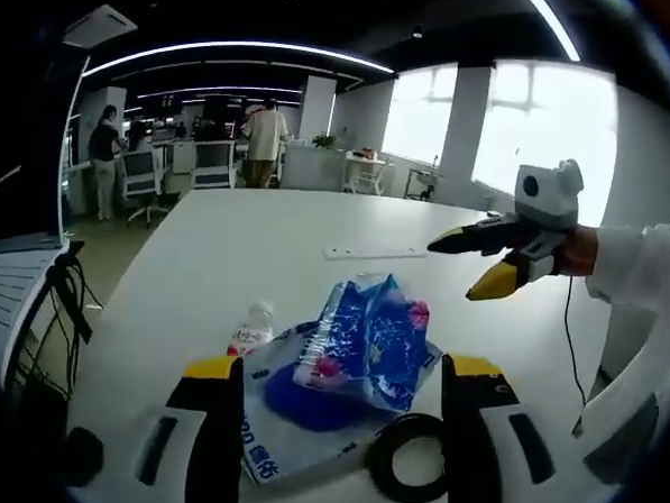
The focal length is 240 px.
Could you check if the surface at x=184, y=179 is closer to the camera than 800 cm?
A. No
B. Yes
B
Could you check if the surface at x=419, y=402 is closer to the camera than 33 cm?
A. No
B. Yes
B
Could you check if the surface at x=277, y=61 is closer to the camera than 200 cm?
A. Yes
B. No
B
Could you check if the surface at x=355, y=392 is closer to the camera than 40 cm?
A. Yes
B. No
A
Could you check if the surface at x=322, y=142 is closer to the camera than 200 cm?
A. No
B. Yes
A
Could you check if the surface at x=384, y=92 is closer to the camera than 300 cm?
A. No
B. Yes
A
